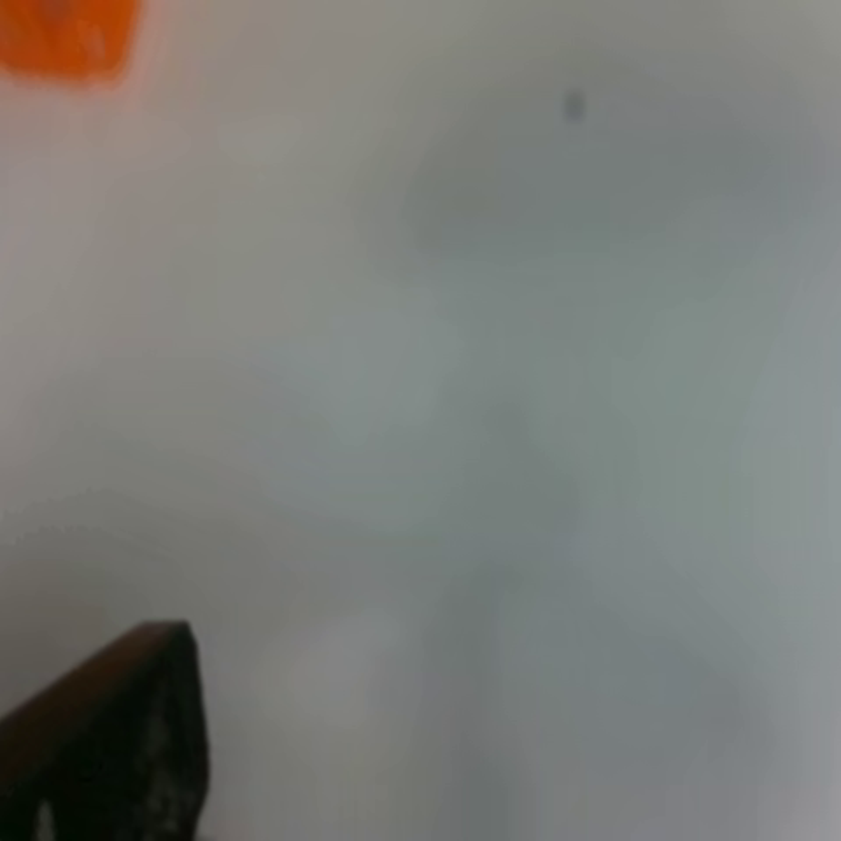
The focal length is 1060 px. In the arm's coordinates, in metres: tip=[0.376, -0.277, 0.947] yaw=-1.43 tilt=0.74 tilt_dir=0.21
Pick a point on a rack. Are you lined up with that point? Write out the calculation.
Rack: pixel (65, 34)
Spot straight below the gripper: (586, 760)
Offset right in the image ≈ -0.177 m
Offset up in the image ≈ 0.240 m
Image right, in the arm's axes = (cos(yaw), sin(yaw)) = (cos(-1.43), sin(-1.43)) = (0.140, -0.990)
Image up, in the arm's axes = (-sin(yaw), cos(yaw)) = (0.990, 0.140)
Move = offset right × image right + offset up × image up = -0.177 × (0.140, -0.990) + 0.240 × (0.990, 0.140) = (0.213, 0.209) m
Target = tip + move = (0.376, -0.277) + (0.213, 0.209) = (0.589, -0.068) m
Distance to move = √(0.213² + 0.209²) = 0.298 m
Lined up (within 0.02 m)? 0.298 ≥ 0.02, so no
